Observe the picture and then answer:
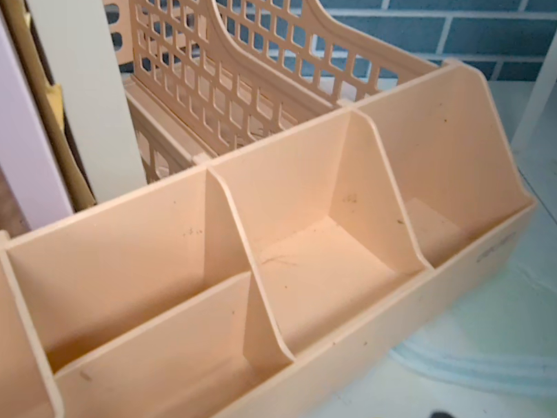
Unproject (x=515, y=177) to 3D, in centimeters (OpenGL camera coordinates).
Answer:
(11.9, 1.7, -26.6)

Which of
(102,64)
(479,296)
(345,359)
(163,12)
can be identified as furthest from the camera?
(163,12)

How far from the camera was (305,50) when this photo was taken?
33.9 cm

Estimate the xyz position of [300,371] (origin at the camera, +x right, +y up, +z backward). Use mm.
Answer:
(6, -55, -181)

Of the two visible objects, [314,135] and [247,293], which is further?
[314,135]

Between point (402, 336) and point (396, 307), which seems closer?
point (396, 307)

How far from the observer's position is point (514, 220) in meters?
0.259

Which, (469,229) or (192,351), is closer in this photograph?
(192,351)

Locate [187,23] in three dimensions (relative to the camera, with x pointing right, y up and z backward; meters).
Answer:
(-0.072, 0.135, -0.343)

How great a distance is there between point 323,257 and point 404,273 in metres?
0.037

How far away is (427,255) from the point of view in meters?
0.289

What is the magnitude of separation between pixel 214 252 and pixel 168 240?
22mm

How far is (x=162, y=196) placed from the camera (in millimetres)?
164

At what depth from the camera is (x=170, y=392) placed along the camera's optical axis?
18.8cm

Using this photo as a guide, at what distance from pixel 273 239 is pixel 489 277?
0.439 feet

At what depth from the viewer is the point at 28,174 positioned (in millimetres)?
138

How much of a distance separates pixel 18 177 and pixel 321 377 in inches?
5.43

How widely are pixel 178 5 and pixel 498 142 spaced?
9.71 inches

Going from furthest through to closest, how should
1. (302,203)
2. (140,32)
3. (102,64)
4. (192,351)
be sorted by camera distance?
(140,32)
(302,203)
(192,351)
(102,64)

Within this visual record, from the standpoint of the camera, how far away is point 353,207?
246 mm

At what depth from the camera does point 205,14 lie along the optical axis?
317mm

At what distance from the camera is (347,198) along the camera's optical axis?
24.6 cm

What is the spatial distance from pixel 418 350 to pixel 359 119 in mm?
113
